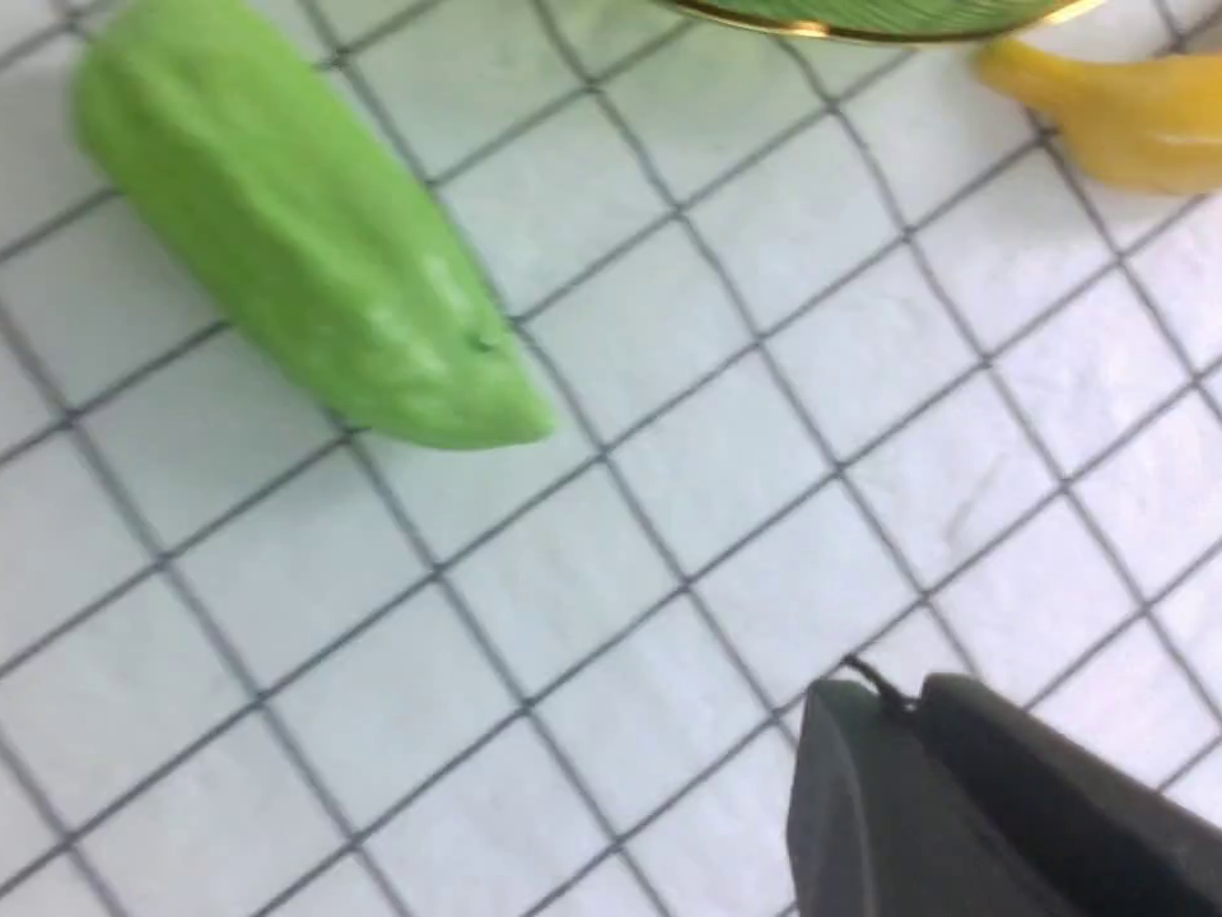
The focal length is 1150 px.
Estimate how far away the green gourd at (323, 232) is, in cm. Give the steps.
Physical size ≈ 5.2 cm
Edges: (227, 319), (401, 163)
Size in pixels = √((401 − 227)² + (319 − 163)²) = 234 px
Depth = focal length × physical size / size in pixels = 1150 × 5.2 / 234 = 25.6 cm
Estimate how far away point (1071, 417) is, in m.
0.311
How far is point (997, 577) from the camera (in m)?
0.302
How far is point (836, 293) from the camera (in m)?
0.305
